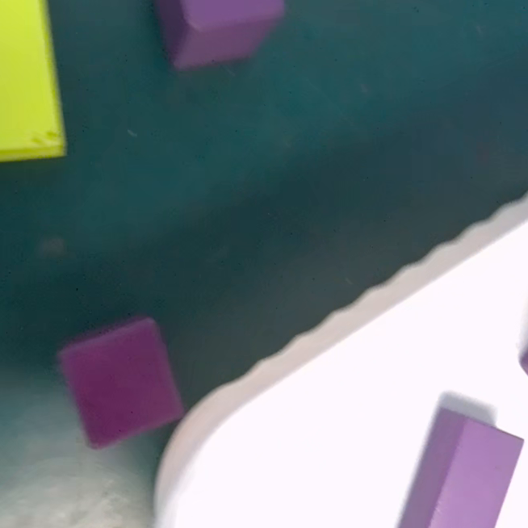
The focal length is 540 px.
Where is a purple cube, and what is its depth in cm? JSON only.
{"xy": [116, 370], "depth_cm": 15.7}
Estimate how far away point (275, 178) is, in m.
0.192
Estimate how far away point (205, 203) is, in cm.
18.7
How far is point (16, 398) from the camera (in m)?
0.179
